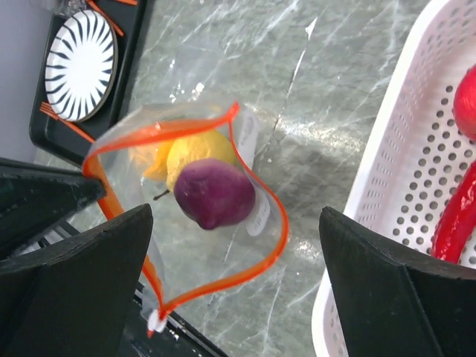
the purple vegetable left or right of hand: left
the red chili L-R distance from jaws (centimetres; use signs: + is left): -18.3
